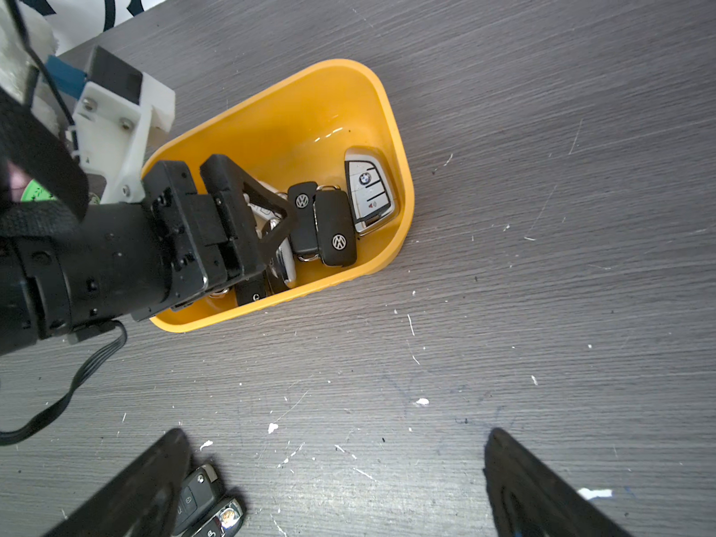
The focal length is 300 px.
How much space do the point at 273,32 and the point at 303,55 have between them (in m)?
0.057

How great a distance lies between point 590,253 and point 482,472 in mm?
166

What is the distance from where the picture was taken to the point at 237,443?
11.11 inches

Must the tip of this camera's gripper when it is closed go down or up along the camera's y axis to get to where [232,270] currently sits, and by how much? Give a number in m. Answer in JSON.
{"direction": "up", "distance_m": 0.050}

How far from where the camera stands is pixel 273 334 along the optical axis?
0.943 ft

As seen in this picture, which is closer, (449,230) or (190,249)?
(190,249)

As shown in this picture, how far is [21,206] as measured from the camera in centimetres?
10.2

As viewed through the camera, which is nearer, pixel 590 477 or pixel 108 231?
pixel 108 231

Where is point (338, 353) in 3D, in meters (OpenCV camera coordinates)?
(-0.018, 0.070, 0.266)

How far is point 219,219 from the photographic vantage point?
16.2cm

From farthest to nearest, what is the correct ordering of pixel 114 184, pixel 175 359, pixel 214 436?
pixel 175 359 > pixel 214 436 > pixel 114 184

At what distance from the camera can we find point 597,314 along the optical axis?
0.713 feet

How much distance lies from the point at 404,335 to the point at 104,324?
19.7 centimetres

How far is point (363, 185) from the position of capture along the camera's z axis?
10.30 inches

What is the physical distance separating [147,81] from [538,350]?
30.6cm

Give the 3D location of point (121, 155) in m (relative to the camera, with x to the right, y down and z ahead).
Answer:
(-0.139, -0.062, 0.171)

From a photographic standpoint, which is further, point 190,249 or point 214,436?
point 214,436

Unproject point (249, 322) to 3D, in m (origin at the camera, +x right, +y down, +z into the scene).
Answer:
(-0.109, 0.051, 0.297)

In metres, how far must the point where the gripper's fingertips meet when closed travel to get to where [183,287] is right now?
0.113

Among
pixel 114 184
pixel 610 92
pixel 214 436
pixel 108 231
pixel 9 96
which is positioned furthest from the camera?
pixel 214 436

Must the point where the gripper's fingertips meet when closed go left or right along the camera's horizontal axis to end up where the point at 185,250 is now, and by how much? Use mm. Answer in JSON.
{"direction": "left", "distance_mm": 85}

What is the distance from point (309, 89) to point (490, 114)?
152 mm

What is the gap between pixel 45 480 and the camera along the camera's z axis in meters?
0.349

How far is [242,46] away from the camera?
1.169 ft

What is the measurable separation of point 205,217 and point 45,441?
1.431 feet

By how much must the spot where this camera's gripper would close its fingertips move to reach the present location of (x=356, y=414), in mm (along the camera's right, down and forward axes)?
(2, 64, 159)

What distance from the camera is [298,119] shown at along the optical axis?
0.893ft
